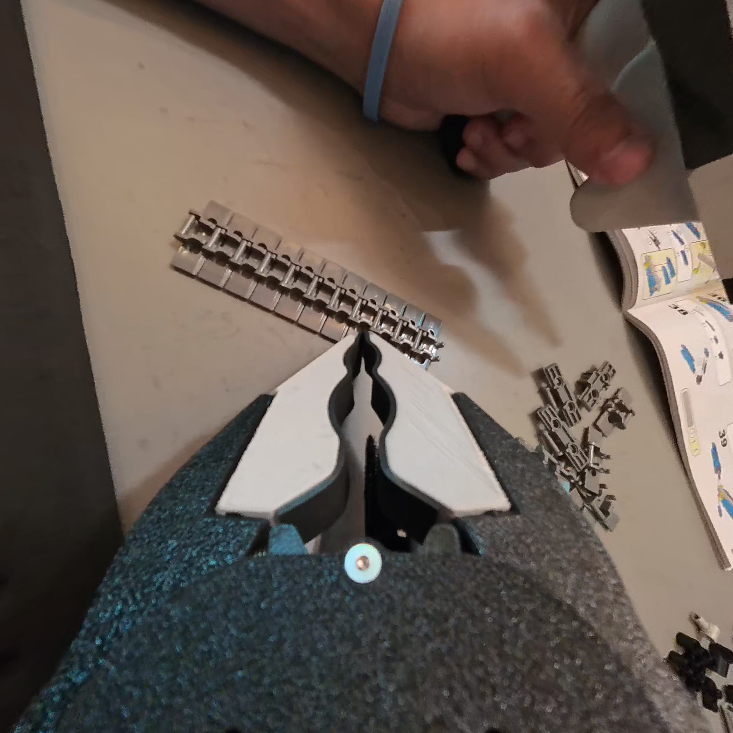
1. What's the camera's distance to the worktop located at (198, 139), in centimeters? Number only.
15.3
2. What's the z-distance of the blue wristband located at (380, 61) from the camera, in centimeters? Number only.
14.6
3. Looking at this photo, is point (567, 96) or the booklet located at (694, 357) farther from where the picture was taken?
booklet located at (694, 357)
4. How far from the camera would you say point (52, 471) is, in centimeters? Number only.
10.1
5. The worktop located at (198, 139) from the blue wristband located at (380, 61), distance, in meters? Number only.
0.096
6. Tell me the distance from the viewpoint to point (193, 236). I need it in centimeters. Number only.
13.8
